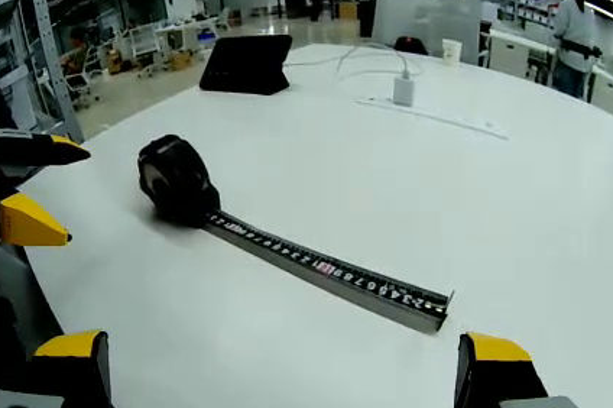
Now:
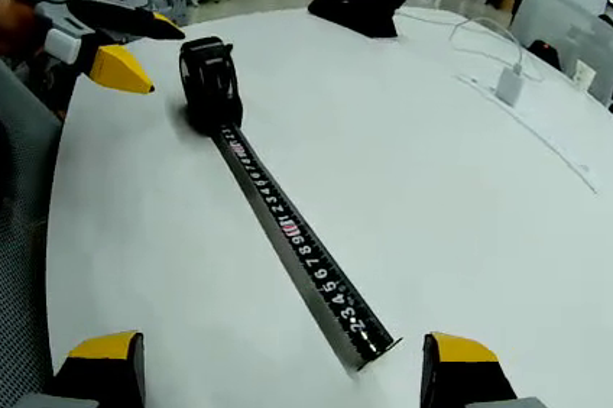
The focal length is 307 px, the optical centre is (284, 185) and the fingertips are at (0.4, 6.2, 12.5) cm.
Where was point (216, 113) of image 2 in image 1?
[197, 205]
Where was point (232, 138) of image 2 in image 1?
[222, 221]
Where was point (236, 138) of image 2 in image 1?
[226, 220]
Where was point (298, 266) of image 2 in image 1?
[350, 291]
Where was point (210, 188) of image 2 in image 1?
[229, 270]
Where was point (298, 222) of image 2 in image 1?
[328, 260]
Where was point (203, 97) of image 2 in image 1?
[177, 195]
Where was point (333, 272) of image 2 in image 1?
[378, 280]
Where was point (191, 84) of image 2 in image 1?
[160, 187]
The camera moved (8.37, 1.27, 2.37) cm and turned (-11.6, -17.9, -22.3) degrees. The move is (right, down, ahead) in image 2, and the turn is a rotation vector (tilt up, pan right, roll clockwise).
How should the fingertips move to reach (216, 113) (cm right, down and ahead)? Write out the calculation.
In image 1: (197, 205)
Lens distortion: small
With the camera's turn undone = (197, 205) rotated by (11.6, 17.9, 22.3) degrees = (303, 128)
Disparity in x = 303 − 216 = 87 px
Pixels from centre = 303 − 284 = 19 px
Depth = (focal length × move right − pixels from centre × move ahead) ÷ disparity = (307 × 8.37 − 19 × 2.37) ÷ 87 = (2569.59 − 45.03) ÷ 87 = 2524.56 ÷ 87 = 29.0 cm
Right of the camera ≈ -6.7 cm
Down from the camera ≈ -7.1 cm
Offset = (right, down, depth) − fingertips = (-6.7, -7.1, 29.0) − (0.4, 6.2, 12.5) = (-7.1, -13.3, 16.5) cm
Between the fingers? no
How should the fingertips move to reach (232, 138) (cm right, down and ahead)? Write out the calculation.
In image 1: (222, 221)
Lens distortion: small
With the camera's turn undone = (222, 221) rotated by (11.6, 17.9, 22.3) degrees = (320, 152)
Disparity in x = 320 − 232 = 88 px
Pixels from centre = 320 − 284 = 36 px
Depth = (focal length × move right − pixels from centre × move ahead) ÷ disparity = (307 × 8.37 − 36 × 2.37) ÷ 88 = (2569.59 − 85.32) ÷ 88 = 2484.27 ÷ 88 = 28.2 cm
Right of the camera ≈ -4.9 cm
Down from the camera ≈ -4.5 cm
Offset = (right, down, depth) − fingertips = (-4.9, -4.5, 28.2) − (0.4, 6.2, 12.5) = (-5.3, -10.7, 15.7) cm
Between the fingers? no
